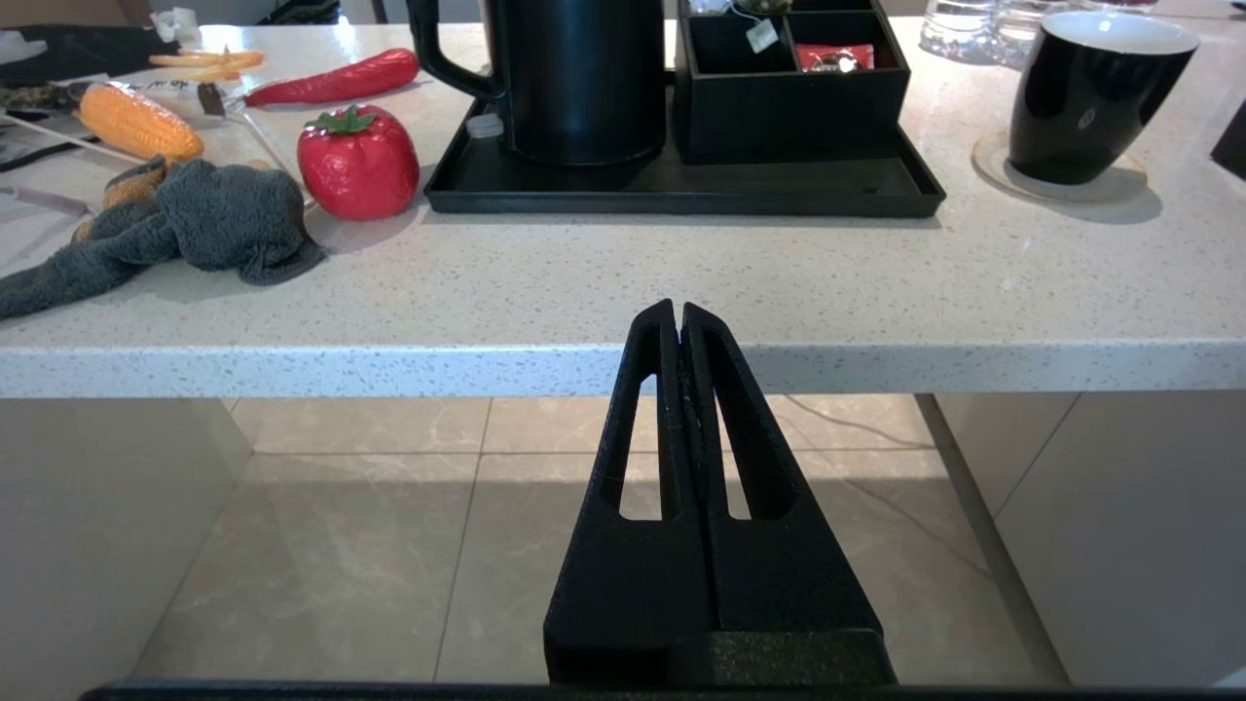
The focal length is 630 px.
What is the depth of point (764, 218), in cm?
44.2
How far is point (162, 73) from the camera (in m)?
0.659
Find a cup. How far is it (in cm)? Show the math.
Location: (1094, 93)
Endpoints: (1022, 72), (1151, 118)
Size in pixels = sqrt((1151 - 1022)^2 + (118 - 72)^2) = 137 px
True size ≈ 8.8 cm
Depth = focal length * true size / size in pixels = 630 * 8.8 / 137 = 40.5 cm
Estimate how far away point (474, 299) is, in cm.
37.5
